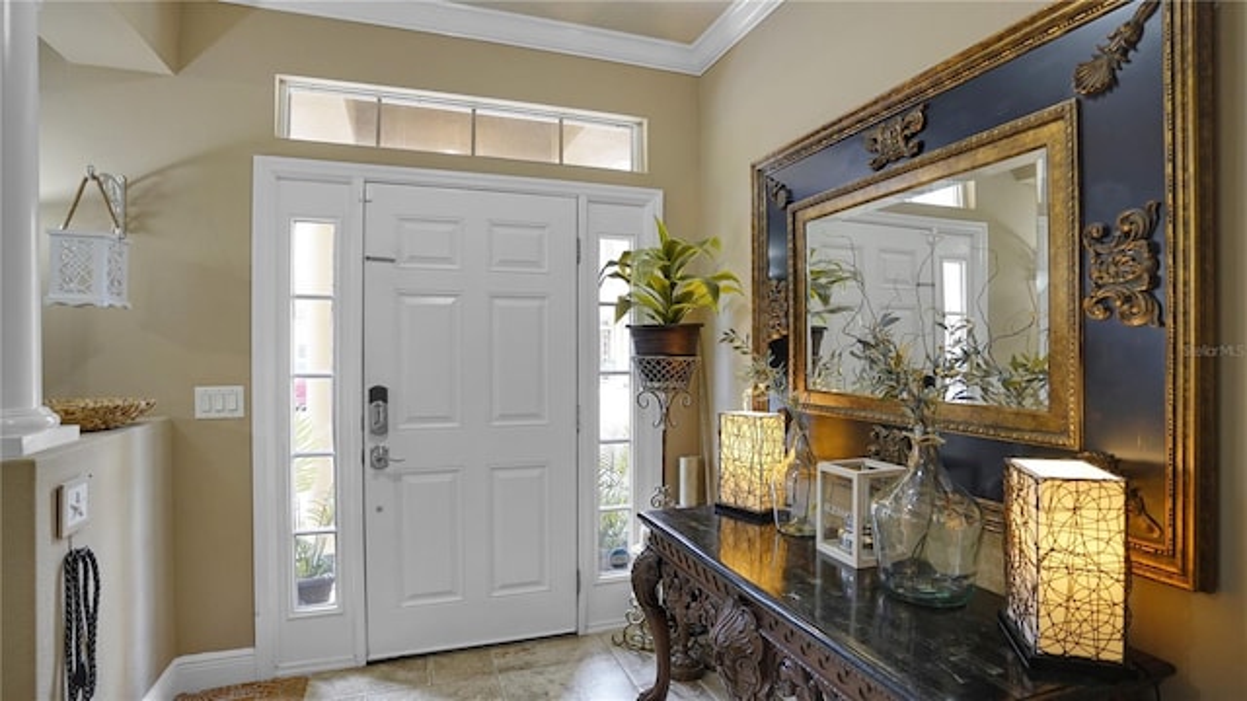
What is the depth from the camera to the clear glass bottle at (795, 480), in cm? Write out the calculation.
Edge pixels: (793, 409), (793, 536)
Physical size across the view: about 38.5 cm
Size in the image = 536 - 409 = 127 px
Focal length: about 610 px
Distance from the camera = focal length * physical size / size in the image = 610 * 38.5 / 127 = 184.9 cm
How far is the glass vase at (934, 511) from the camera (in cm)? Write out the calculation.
Edge pixels: (929, 434), (929, 607)
Physical size across the view: about 38.0 cm
Size in the image = 607 - 434 = 173 px
Distance from the camera = focal length * physical size / size in the image = 610 * 38.0 / 173 = 134.0 cm
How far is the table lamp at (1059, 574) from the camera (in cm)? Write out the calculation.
Edge pixels: (1067, 459), (1065, 657)
Physical size across the view: about 33.6 cm
Size in the image = sqrt((1067 - 1065)^2 + (657 - 459)^2) = 198 px
Distance from the camera = focal length * physical size / size in the image = 610 * 33.6 / 198 = 103.5 cm
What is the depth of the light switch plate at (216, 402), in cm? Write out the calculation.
Edge pixels: (193, 403), (245, 402)
Physical size across the view: about 20.6 cm
Size in the image = sqrt((245 - 193)^2 + (403 - 402)^2) = 52 px
Distance from the camera = focal length * physical size / size in the image = 610 * 20.6 / 52 = 241.7 cm
